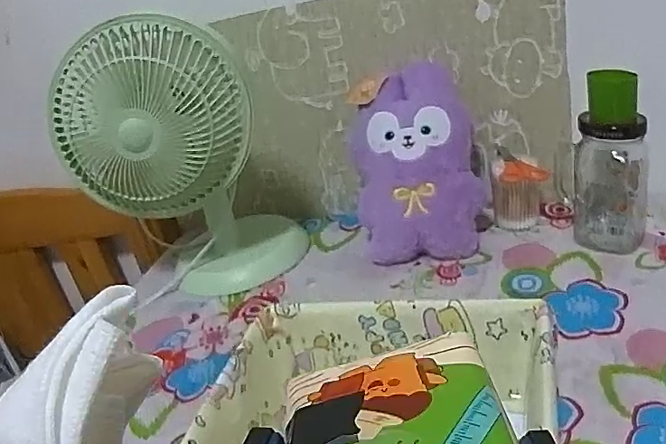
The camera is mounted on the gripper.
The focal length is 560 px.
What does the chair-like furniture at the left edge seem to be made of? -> It seems to be made of wood.
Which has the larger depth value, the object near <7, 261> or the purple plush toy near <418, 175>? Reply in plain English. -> I'd go with the object near <7, 261>.
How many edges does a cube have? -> Twelve
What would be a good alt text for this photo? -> A table with a bright floral cover holds several household items in front of a patterned backdrop.
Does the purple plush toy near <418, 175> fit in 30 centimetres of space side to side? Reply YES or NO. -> YES
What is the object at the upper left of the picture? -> A pale green fan
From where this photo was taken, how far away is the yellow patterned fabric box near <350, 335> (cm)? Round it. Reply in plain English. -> Roughly 38 centimetres.
